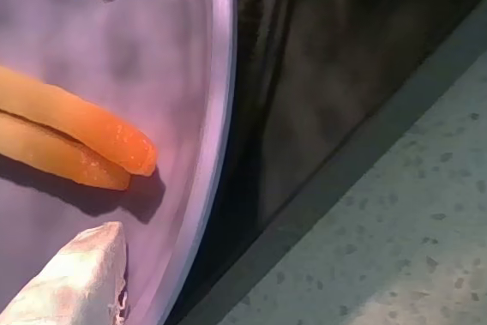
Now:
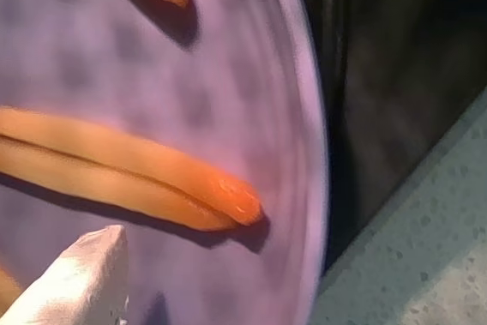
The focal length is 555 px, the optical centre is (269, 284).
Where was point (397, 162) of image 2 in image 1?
[330, 134]
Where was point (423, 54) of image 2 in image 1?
[367, 24]
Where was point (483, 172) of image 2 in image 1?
[413, 202]
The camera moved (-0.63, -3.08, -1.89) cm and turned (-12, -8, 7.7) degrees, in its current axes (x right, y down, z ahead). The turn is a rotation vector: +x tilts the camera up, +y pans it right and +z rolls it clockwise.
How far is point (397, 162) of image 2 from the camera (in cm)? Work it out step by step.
Match in image 1: (330, 134)
Lens distortion: small
Corrected for the turn = (330, 134) rotated by (12, 8, -7.7) degrees = (388, -19)
Shift in y = -19 − 162 = -181 px
Pixels from centre = -19 − 284 = -303 px
Depth = (focal length × move down − pixels from centre × move ahead) / shift = (555 × (-3.08) − (-303) × (-1.89)) / (-181) = (-1709.4 − 572.67) / (-181) = -2282.07 / (-181) = 12.6 cm
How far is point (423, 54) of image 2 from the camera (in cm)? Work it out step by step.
Match in image 1: (367, 24)
Lens distortion: small
Corrected for the turn = (367, 24) rotated by (12, 8, -7.7) degrees = (418, -167)
Shift in y = -167 − 54 = -221 px
Pixels from centre = -167 − 284 = -451 px
Depth = (focal length × move down − pixels from centre × move ahead) / shift = (555 × (-3.08) − (-451) × (-1.89)) / (-221) = (-1709.4 − 852.39) / (-221) = -2561.79 / (-221) = 11.6 cm
